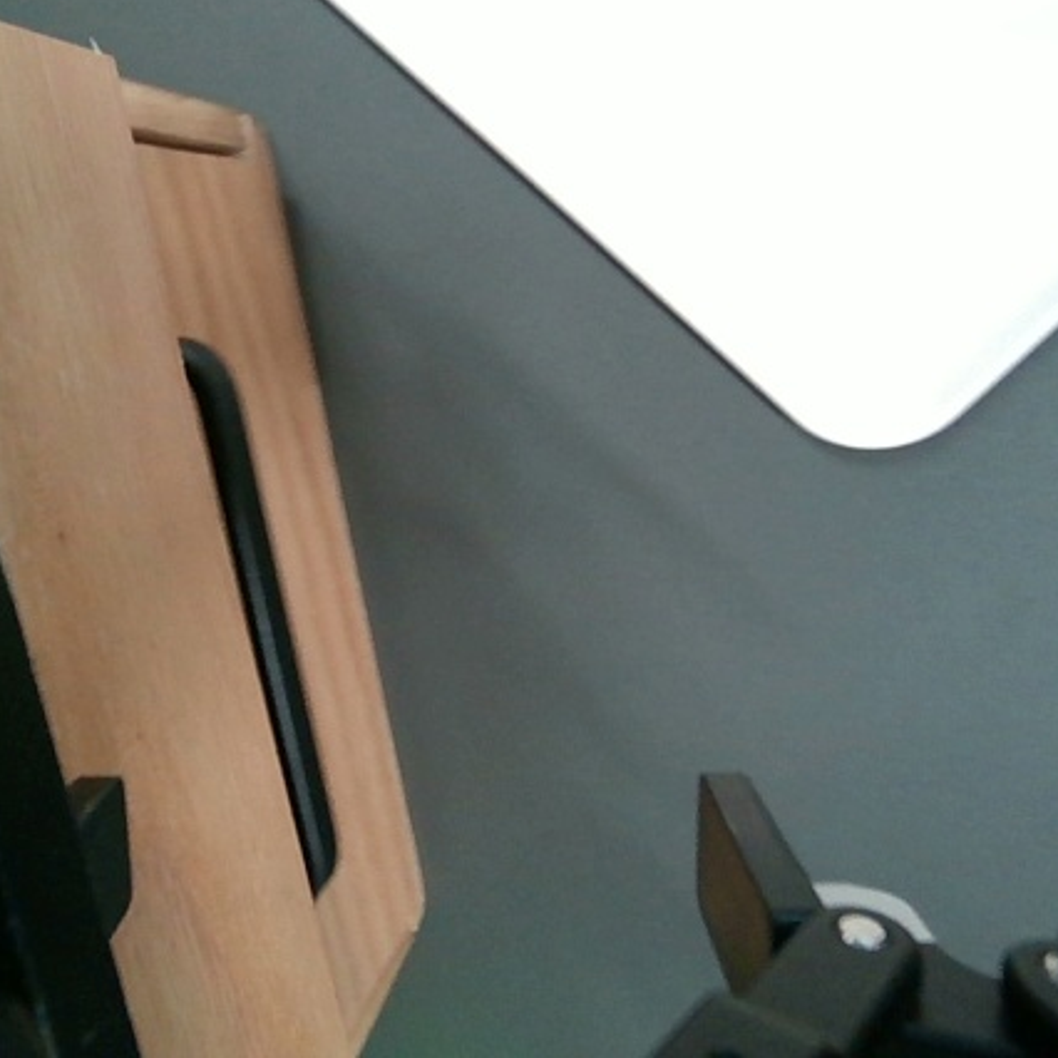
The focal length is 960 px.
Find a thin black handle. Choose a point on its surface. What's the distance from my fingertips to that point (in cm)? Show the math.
Where the fingertips would meet: pixel (405, 792), depth ≈ 15.5 cm
Thin black handle: pixel (209, 376), depth ≈ 25.5 cm
Ahead = object depth - fingertip depth = 25.5 - 15.5 = 10.0 cm
Right of the fingertips ≈ -5.9 cm
Down from the fingertips ≈ -7.7 cm
Straight-line distance = √(ahead² + right² + down²) = √(10.0² + (-5.9)² + (-7.7)²) = 13.9 cm
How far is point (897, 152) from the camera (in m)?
0.307
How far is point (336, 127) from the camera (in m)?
0.359
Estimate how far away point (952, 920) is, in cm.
36.1
